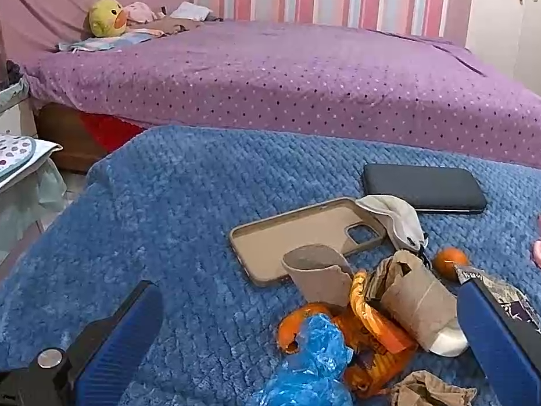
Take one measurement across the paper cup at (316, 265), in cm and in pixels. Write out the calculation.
True size ~ 4.6 cm
Endpoints: (312, 302), (320, 243)
Size in pixels = sqrt((320 - 312)**2 + (302 - 243)**2) = 60 px
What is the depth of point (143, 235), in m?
0.325
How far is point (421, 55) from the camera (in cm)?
154.4
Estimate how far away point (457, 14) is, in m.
2.259
